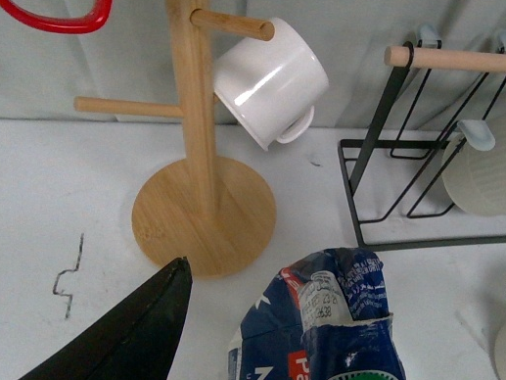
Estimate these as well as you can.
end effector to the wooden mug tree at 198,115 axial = 15.3 cm
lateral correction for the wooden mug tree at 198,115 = left
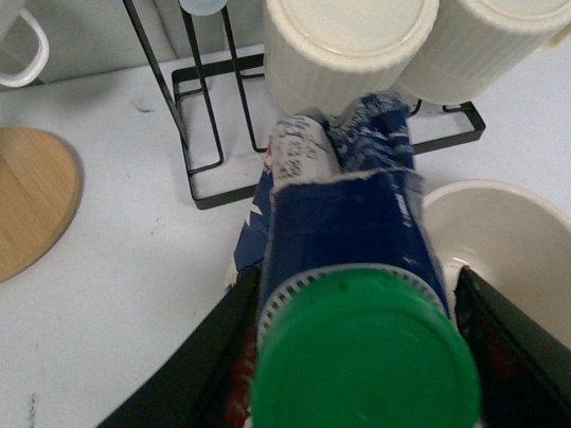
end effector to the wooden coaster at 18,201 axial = 16.2 cm
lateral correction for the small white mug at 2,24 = left
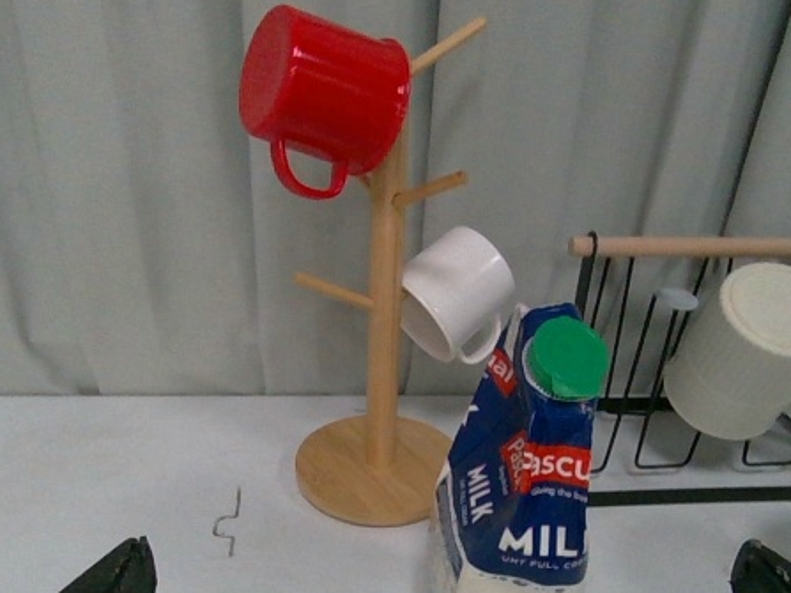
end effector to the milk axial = 14.6 cm
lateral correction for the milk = right
